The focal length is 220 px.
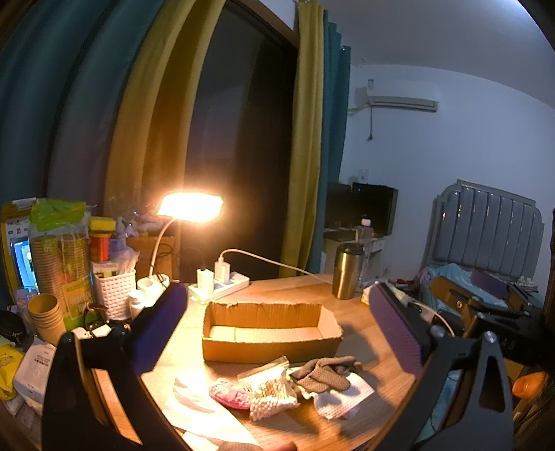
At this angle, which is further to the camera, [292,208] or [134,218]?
[292,208]

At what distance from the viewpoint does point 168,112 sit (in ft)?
1.838

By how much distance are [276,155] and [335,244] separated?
69.9 cm

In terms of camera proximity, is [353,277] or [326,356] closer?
[326,356]

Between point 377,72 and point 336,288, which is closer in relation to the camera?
point 336,288

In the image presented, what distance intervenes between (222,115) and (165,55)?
0.589 metres

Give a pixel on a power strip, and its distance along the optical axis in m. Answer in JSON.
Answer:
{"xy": [220, 286], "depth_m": 0.590}

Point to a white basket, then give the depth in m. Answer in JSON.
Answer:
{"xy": [115, 289], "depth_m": 0.348}

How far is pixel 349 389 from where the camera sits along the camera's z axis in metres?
0.251

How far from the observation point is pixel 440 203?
1705 millimetres

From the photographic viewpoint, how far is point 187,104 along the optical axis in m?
0.549

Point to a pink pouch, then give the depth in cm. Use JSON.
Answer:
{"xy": [230, 394], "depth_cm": 24.0}

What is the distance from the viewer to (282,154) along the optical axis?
1260mm

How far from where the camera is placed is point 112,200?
50.3 cm

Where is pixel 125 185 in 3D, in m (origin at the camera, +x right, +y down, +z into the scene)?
(-0.444, -0.115, 0.514)

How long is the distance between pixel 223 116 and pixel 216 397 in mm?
1168

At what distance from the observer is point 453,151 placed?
1599 mm

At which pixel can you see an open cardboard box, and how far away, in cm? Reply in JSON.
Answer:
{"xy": [271, 333], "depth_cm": 44.3}

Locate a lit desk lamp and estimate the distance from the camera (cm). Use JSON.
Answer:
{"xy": [191, 207], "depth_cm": 37.4}

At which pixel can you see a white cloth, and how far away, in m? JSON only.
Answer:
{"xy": [344, 397], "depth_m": 0.235}

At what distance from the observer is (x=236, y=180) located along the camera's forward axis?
1148 mm

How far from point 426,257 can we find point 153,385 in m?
2.335

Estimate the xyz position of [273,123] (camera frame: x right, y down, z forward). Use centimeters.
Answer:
(-2.5, -68.1, 135.0)
